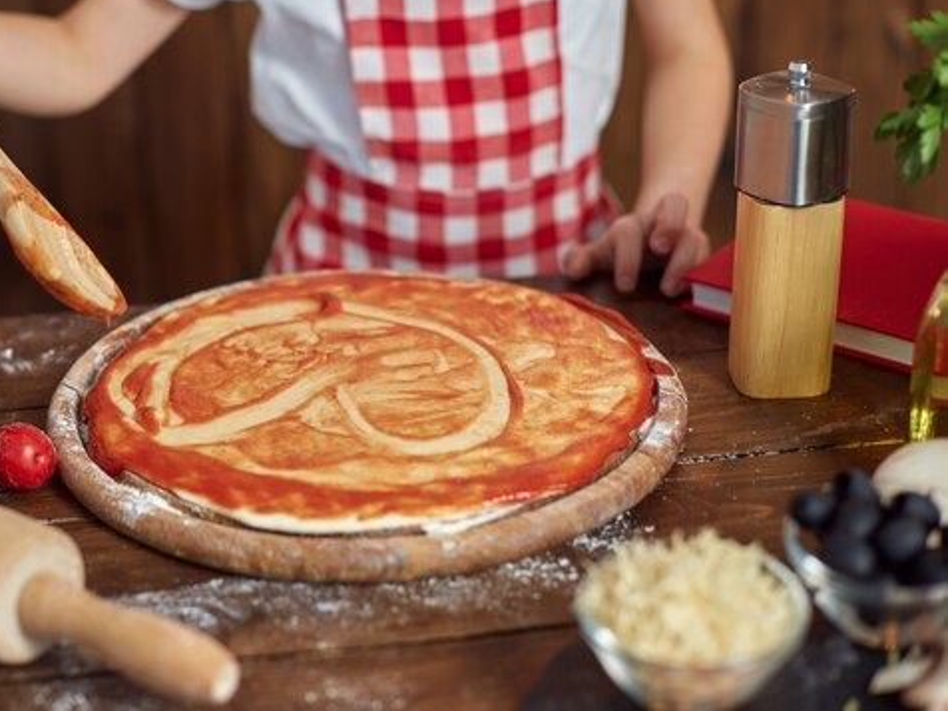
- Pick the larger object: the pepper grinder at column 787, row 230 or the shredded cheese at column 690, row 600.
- the pepper grinder
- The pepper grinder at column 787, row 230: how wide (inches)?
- 2.2 inches
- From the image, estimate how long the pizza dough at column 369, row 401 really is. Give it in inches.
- 11.5 inches
